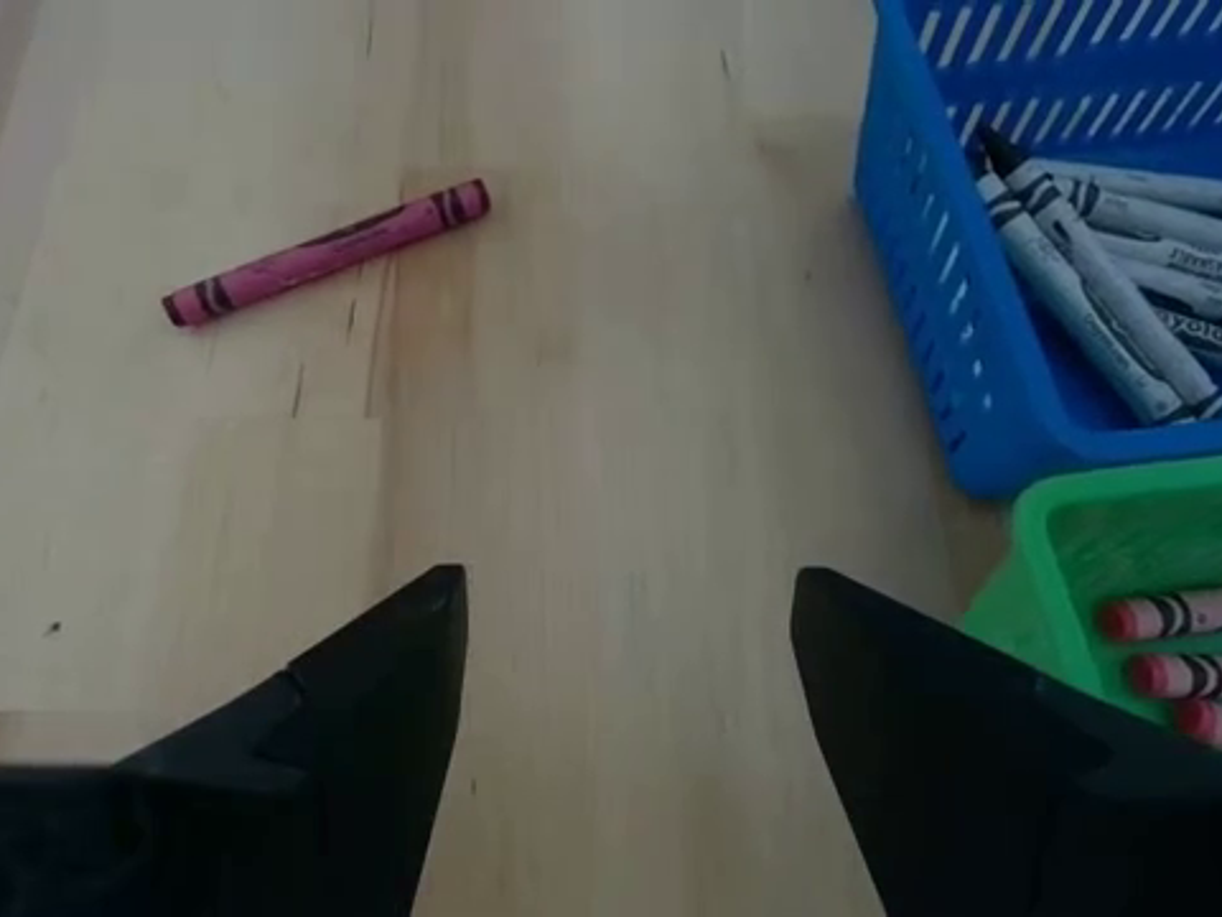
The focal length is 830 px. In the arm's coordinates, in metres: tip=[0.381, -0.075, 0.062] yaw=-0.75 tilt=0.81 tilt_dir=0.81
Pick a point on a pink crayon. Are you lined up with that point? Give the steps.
Pink crayon: at (1164, 676)
Where the gripper would land if it went straight down: (611, 698)
Gap right in the image ≈ 0.105 m
Gap up in the image ≈ 0.001 m
Image right, in the arm's axes = (cos(yaw), sin(yaw)) = (cos(-0.75), sin(-0.75)) = (0.732, -0.682)
Image up, in the arm's axes = (-sin(yaw), cos(yaw)) = (0.682, 0.732)
Move = gap right × image right + gap up × image up = 0.105 × (0.732, -0.682) + 0.001 × (0.682, 0.732) = (0.078, -0.071) m
Goal = tip + move = (0.381, -0.075) + (0.078, -0.071) = (0.459, -0.146) m
Distance to move = √(0.078² + (-0.071)²) = 0.105 m
Lined up (within 0.02 m)? 0.105 ≥ 0.02, so no
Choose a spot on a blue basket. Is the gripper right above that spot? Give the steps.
Blue basket: at (1205, 87)
Where the gripper would land if it went straight down: (611, 698)
Gap right in the image ≈ 0.149 m
Gap up in the image ≈ 0.140 m
Image right, in the arm's axes = (cos(yaw), sin(yaw)) = (cos(-0.75), sin(-0.75)) = (0.732, -0.682)
Image up, in the arm's axes = (-sin(yaw), cos(yaw)) = (0.682, 0.732)
Move = gap right × image right + gap up × image up = 0.149 × (0.732, -0.682) + 0.140 × (0.682, 0.732) = (0.205, 0.001) m
Goal = tip + move = (0.381, -0.075) + (0.205, 0.001) = (0.586, -0.074) m
Distance to move = √(0.205² + 0.001²) = 0.205 m
Lined up (within 0.02 m)? 0.205 ≥ 0.02, so no
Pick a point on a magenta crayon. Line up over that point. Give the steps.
Magenta crayon: at (451, 207)
Where the gripper would land if it went straight down: (611, 698)
Gap right in the image ≈ -0.036 m
Gap up in the image ≈ 0.117 m
Image right, in the arm's axes = (cos(yaw), sin(yaw)) = (cos(-0.75), sin(-0.75)) = (0.732, -0.682)
Image up, in the arm's axes = (-sin(yaw), cos(yaw)) = (0.682, 0.732)
Move = gap right × image right + gap up × image up = -0.036 × (0.732, -0.682) + 0.117 × (0.682, 0.732) = (0.053, 0.110) m
Goal = tip + move = (0.381, -0.075) + (0.053, 0.110) = (0.434, 0.035) m
Distance to move = √(0.053² + 0.110²) = 0.122 m
Lined up before the move (within 0.02 m)? 0.122 ≥ 0.02, so no
